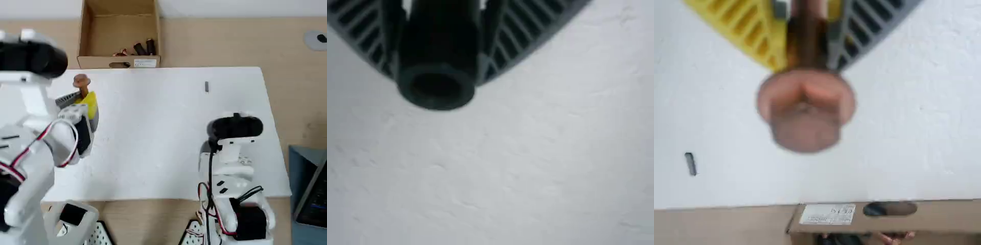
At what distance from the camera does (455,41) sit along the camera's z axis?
81mm

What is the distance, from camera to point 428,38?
81 millimetres

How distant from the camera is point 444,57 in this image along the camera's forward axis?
0.078 metres

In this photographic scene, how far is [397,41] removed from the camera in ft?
0.279

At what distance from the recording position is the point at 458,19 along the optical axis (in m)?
0.084

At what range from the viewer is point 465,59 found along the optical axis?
0.082 metres

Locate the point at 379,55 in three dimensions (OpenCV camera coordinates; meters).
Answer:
(-0.041, -0.024, 0.088)

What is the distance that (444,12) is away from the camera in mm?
83

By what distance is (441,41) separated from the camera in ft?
0.263

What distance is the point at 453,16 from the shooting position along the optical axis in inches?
3.29
